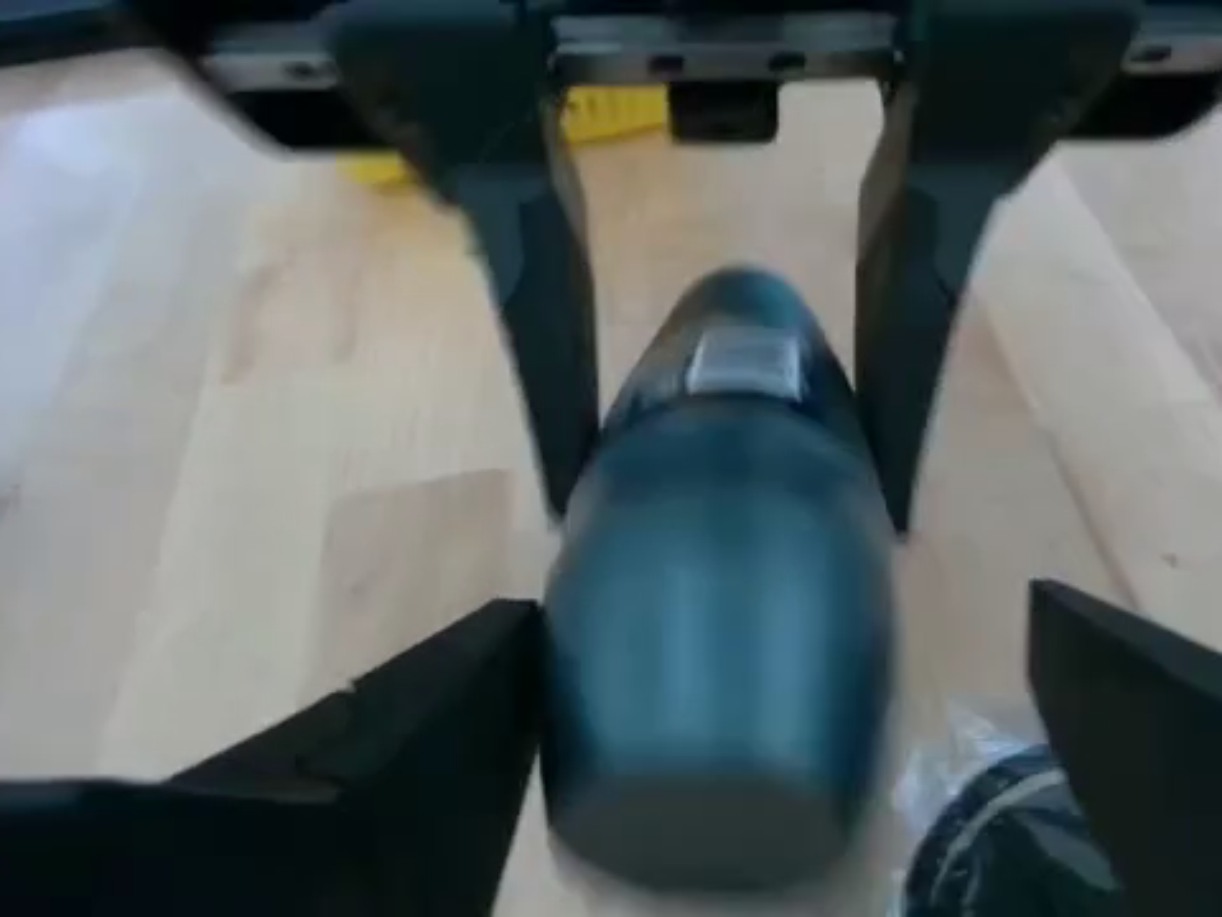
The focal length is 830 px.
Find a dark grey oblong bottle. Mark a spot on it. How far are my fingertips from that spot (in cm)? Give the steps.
Where the fingertips would meet: at (786, 612), depth: about 11.0 cm
Dark grey oblong bottle: at (721, 589), depth: about 8.9 cm
Ahead = object depth - fingertip depth = 8.9 - 11.0 = -2.1 cm
Right of the fingertips: about -0.9 cm
Down from the fingertips: about -0.6 cm
Total distance = sqrt(ahead^2 + right^2 + down^2) = sqrt((-2.1)^2 + (-0.9)^2 + (-0.6)^2) = 2.4 cm
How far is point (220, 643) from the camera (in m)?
0.20
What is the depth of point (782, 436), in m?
0.10
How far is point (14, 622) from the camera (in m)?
0.21
